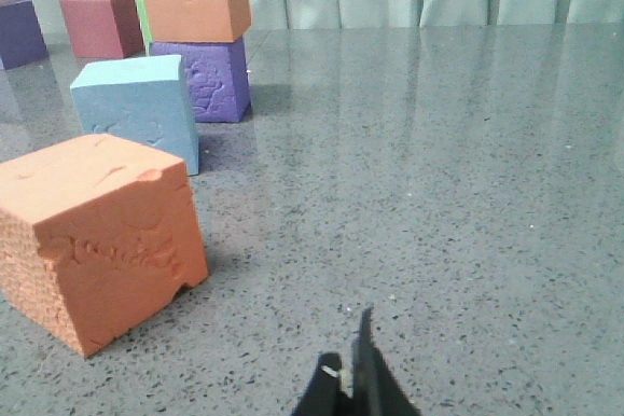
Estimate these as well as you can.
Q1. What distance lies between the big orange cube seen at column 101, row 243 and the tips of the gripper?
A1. 12.2 cm

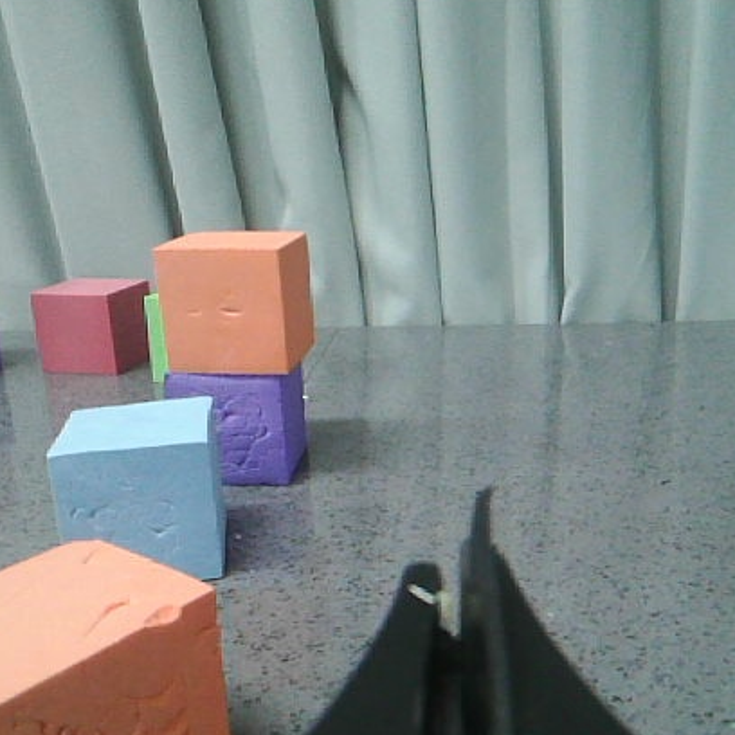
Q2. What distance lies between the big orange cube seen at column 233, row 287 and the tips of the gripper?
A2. 33.2 cm

